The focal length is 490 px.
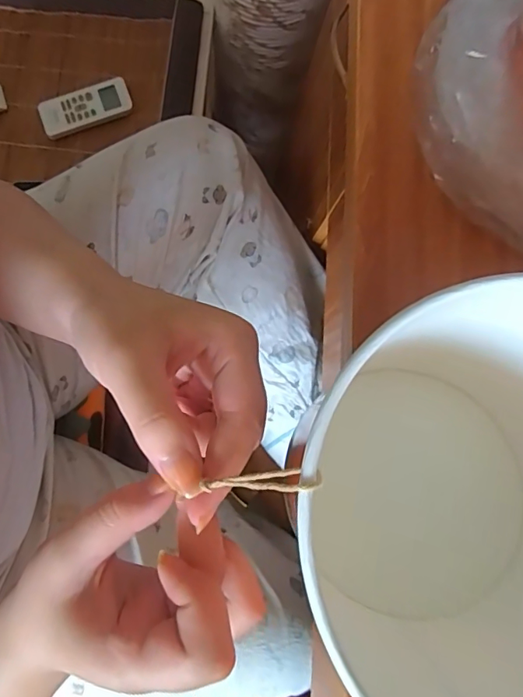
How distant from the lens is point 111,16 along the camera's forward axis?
26.45 inches

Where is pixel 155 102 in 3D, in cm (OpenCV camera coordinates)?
(-15.8, -36.3, 67.4)

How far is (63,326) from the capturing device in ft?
0.78

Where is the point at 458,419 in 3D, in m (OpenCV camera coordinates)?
(0.112, 0.040, 0.309)

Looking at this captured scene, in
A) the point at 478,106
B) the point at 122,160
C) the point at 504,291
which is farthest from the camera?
the point at 122,160

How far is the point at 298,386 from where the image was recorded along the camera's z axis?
52.8 centimetres

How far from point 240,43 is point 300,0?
0.12 metres

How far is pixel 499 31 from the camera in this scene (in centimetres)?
28.3

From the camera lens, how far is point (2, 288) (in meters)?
0.29

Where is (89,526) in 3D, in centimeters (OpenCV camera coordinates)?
(-7.5, 7.6, 20.5)

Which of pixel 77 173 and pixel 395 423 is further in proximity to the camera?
pixel 77 173

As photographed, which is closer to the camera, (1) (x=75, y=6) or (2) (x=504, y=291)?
(2) (x=504, y=291)

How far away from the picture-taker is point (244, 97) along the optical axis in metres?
0.81

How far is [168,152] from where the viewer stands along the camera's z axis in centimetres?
46.8

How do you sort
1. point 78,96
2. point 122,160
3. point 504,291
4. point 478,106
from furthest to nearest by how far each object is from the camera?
point 78,96, point 122,160, point 478,106, point 504,291

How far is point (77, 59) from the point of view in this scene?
2.190 feet

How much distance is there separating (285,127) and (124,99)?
367mm

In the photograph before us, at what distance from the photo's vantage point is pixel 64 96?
25.24 inches

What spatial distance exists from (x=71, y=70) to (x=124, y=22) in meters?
0.11

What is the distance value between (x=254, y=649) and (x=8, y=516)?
25.8 centimetres

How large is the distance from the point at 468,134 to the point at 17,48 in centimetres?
69.2

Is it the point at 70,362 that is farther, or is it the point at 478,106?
the point at 70,362

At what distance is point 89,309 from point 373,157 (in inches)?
9.16
